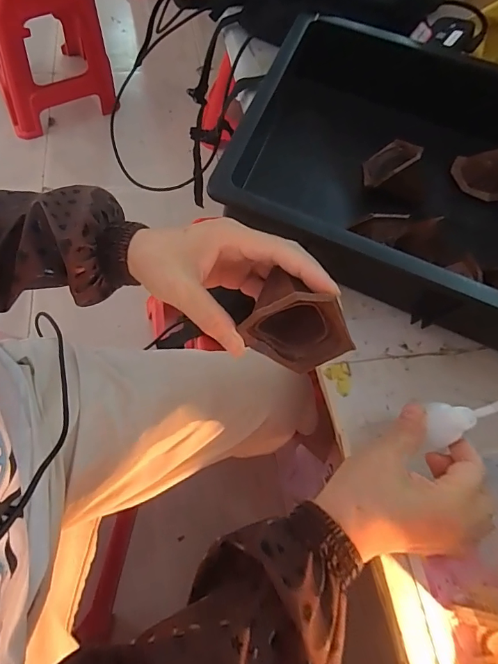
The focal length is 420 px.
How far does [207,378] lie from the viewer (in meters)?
0.493

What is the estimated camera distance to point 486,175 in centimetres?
49.4

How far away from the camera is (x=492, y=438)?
438mm

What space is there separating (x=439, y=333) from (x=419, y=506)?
0.178 metres

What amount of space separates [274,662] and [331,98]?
0.575 metres

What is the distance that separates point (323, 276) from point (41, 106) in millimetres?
1276

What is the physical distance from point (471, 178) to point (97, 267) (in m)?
0.435

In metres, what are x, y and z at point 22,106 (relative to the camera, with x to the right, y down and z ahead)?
(-0.717, -0.713, 1.086)

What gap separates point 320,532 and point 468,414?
133mm

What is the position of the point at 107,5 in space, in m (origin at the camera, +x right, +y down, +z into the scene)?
(-0.616, -1.444, 1.478)

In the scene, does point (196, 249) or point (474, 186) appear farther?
point (474, 186)

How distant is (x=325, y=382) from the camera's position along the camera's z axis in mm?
425

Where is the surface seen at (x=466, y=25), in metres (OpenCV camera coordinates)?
(0.272, -0.394, 0.512)

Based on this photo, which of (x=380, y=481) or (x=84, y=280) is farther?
(x=380, y=481)

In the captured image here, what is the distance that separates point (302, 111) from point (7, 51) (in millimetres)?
1007

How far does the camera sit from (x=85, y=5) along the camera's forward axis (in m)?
0.940

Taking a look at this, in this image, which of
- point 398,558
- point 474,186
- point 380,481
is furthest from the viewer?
point 474,186

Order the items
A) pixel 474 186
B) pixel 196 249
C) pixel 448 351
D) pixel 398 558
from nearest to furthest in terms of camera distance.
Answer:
pixel 196 249, pixel 398 558, pixel 448 351, pixel 474 186

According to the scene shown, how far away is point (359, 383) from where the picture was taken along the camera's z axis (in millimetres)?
428

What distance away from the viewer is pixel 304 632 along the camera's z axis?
297 mm

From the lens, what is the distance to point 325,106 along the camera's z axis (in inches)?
22.10

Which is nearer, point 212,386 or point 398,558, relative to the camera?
point 398,558

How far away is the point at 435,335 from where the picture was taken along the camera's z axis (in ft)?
1.491
